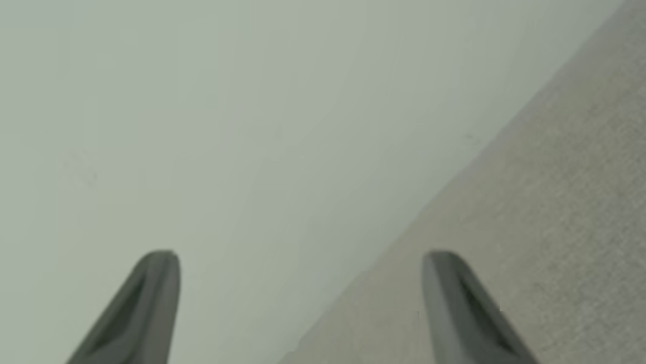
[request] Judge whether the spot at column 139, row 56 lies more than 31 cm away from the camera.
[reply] yes
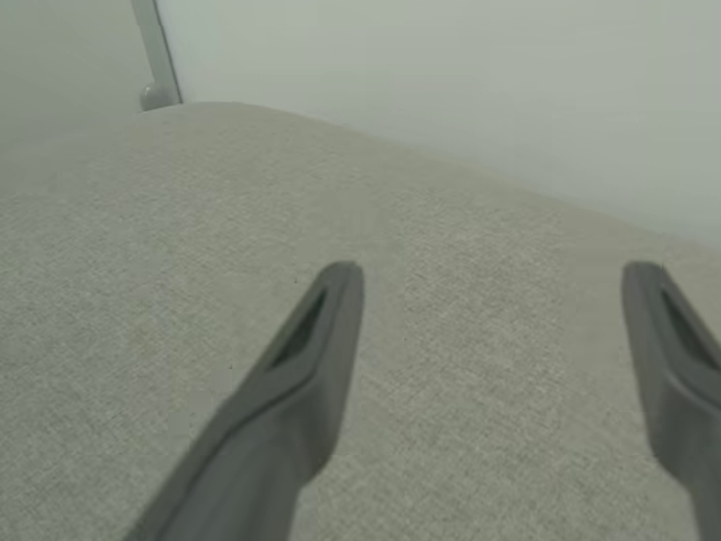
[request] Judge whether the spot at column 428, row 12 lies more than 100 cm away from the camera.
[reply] no
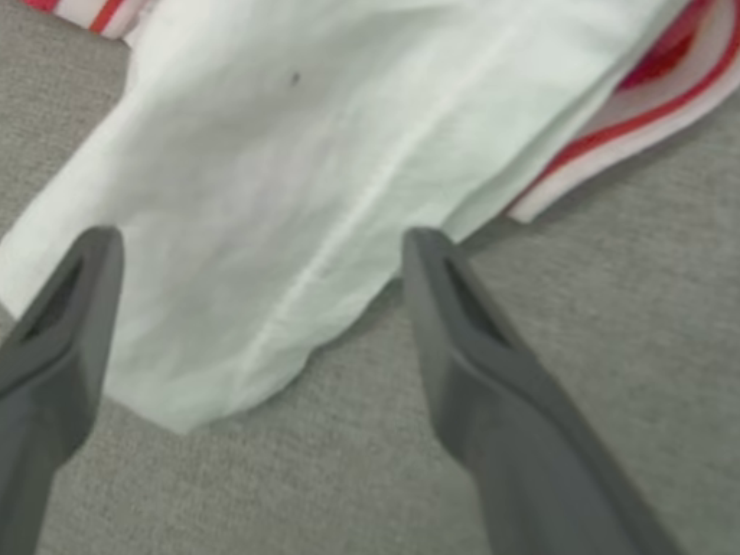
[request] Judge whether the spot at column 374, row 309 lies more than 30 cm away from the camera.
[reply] no
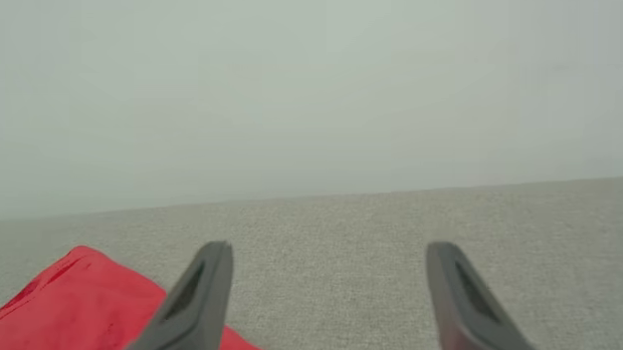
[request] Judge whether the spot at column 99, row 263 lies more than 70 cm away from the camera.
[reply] no
